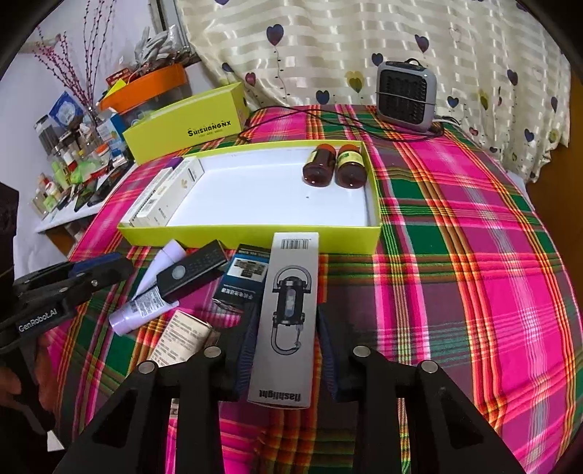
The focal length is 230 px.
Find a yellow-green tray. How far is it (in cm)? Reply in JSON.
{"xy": [237, 233], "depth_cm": 18.2}
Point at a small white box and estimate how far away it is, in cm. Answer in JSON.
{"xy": [182, 339], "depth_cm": 12.3}
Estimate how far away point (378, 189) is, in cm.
23.6
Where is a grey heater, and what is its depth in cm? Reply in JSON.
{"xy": [404, 94], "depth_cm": 29.6}
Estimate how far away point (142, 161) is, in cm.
41.8
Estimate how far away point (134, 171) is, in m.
0.404
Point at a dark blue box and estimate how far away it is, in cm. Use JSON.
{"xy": [243, 277], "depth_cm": 16.4}
